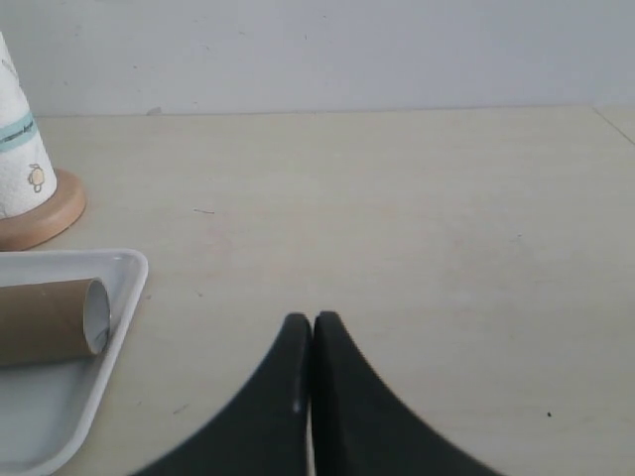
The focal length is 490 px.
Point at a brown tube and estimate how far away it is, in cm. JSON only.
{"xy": [52, 321], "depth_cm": 30.7}
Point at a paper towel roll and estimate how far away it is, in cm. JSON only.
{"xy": [27, 176], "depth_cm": 43.5}
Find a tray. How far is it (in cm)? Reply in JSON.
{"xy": [50, 402], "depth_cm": 31.0}
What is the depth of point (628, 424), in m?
0.288
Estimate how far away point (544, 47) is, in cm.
62.6
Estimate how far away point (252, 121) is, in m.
0.656
